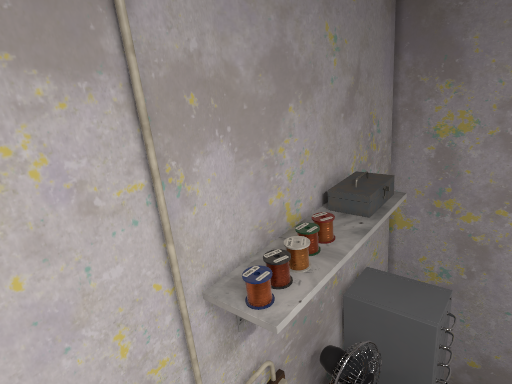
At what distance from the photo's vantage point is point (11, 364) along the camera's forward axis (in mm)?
575

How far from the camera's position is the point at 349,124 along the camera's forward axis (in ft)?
4.753

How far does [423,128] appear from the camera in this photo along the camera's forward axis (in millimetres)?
1763

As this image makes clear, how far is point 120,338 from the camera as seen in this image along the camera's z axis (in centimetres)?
73.0

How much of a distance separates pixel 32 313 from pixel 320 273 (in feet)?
2.118

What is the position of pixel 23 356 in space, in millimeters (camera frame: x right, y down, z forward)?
(-393, 278, 587)

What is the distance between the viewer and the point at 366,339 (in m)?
1.615

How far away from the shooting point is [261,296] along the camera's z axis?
2.647 ft

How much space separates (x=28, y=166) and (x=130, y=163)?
0.588 ft

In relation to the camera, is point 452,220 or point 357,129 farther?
point 452,220

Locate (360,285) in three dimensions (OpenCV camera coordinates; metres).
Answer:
(0.502, 0.449, 1.669)

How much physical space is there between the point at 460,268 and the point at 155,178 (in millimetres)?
1800

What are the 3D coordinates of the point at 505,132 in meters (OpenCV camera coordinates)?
(1.117, -0.266, 1.555)

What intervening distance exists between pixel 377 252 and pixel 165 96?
159.9 centimetres

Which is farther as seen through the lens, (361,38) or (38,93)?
(361,38)

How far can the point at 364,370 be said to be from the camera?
1271 mm

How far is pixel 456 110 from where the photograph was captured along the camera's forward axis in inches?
64.82

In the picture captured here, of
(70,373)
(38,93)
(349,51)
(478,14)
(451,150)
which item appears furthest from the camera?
(451,150)

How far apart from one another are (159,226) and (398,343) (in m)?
1.258

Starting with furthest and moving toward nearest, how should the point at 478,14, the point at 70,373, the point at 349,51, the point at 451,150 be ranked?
the point at 451,150, the point at 478,14, the point at 349,51, the point at 70,373

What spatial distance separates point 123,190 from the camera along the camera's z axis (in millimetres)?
689

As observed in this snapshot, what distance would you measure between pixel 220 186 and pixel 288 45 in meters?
0.489

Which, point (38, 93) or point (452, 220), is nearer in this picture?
point (38, 93)
